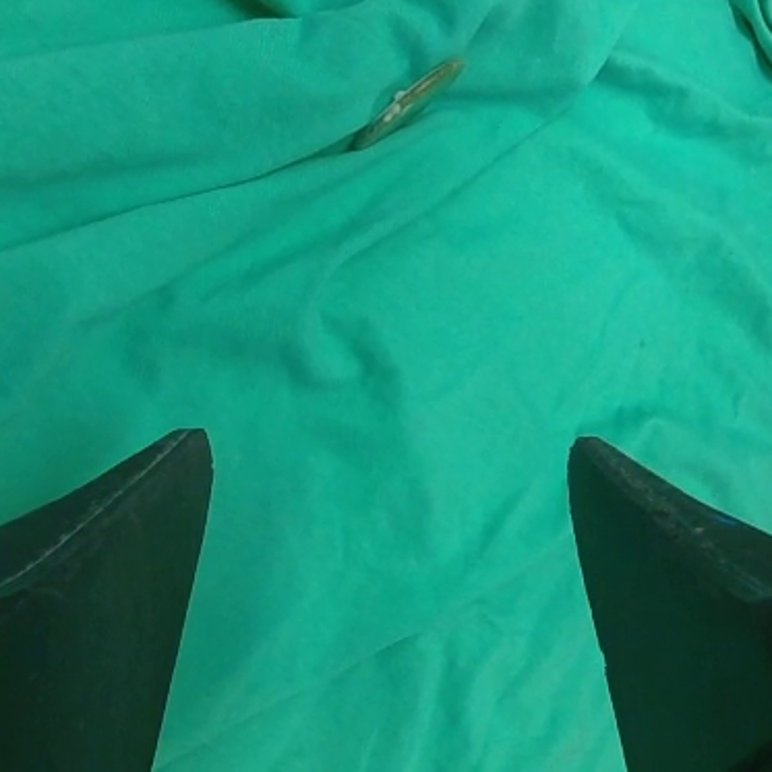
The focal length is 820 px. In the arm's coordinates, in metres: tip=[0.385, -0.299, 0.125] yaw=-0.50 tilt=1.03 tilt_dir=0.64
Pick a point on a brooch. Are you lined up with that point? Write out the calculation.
Brooch: pixel (404, 102)
Where the gripper would land if lowered straight down: (197, 420)
Offset right in the picture ~ 0.050 m
Offset up in the picture ~ 0.091 m
Picture right, in the arm's axes = (cos(yaw), sin(yaw)) = (cos(-0.50), sin(-0.50)) = (0.878, -0.479)
Picture up, in the arm's axes = (-sin(yaw), cos(yaw)) = (0.479, 0.878)
Move = offset right * picture right + offset up * picture up = 0.050 * (0.878, -0.479) + 0.091 * (0.479, 0.878) = (0.087, 0.056) m
New position = tip + move = (0.385, -0.299) + (0.087, 0.056) = (0.472, -0.243) m
Distance to move = sqrt(0.087**2 + 0.056**2) = 0.103 m
Lined up (within 0.02 m)? 0.103 >= 0.02, so no
